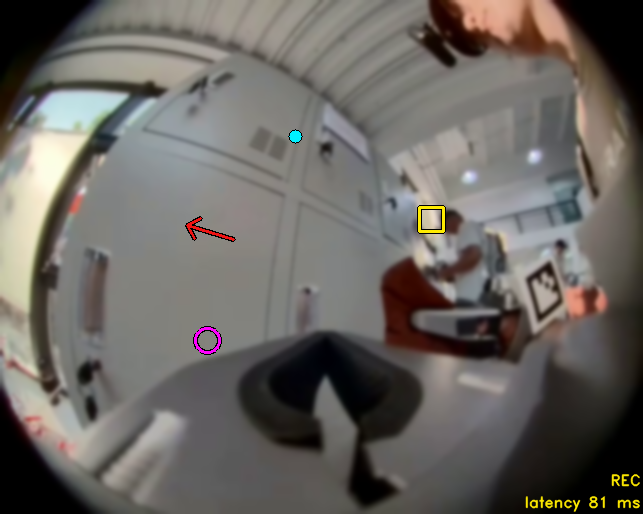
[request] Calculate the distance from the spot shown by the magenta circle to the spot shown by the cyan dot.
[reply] Approximately 40.1cm.
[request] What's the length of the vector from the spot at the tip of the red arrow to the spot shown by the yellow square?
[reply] Approximately 705.6cm.
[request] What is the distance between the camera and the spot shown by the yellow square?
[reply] Approximately 530.5cm.
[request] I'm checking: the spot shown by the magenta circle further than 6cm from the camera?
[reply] Yes.
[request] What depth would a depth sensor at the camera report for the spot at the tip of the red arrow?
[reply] Approximately 14.4cm.
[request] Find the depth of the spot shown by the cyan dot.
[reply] Approximately 27.9cm.
